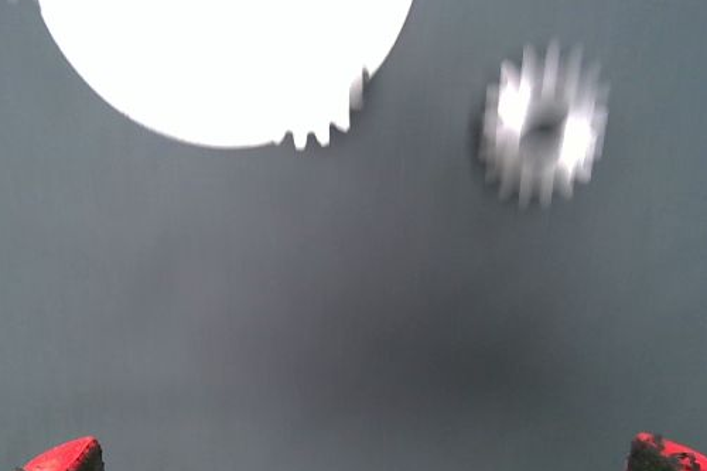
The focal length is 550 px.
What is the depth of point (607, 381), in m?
0.227
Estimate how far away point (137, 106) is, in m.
0.184
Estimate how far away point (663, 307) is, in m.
0.219
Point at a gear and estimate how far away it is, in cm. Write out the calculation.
Position in the image: (546, 111)
Endpoints: (536, 197), (553, 42)
Apparent size = sqrt((553 - 536)^2 + (197 - 42)^2) = 156 px
Real size: about 5.2 cm
Distance = focal length * real size / apparent size = 550 * 5.2 / 156 = 18.3 cm
